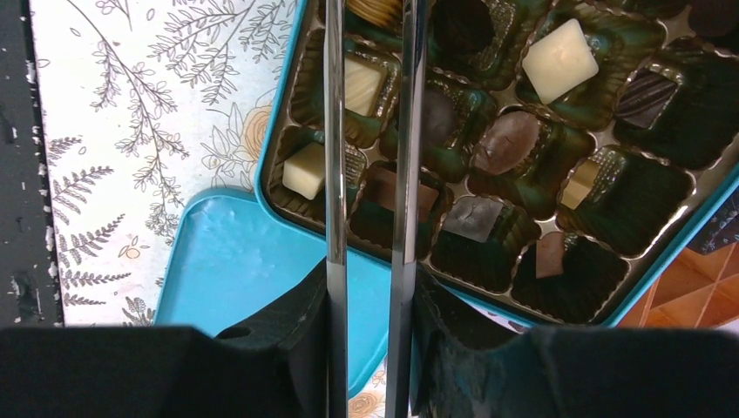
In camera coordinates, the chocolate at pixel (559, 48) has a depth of 16.3 centimeters.
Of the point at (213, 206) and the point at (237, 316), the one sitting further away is the point at (237, 316).
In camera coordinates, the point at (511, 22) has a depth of 17.5 centimeters.
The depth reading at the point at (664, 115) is 16.0 centimeters.
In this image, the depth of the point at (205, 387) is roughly 3.6 centimeters.
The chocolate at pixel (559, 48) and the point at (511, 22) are 2.6 centimeters apart.
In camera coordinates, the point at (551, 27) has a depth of 17.0 centimeters.
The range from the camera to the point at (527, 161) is 19.2 centimeters.
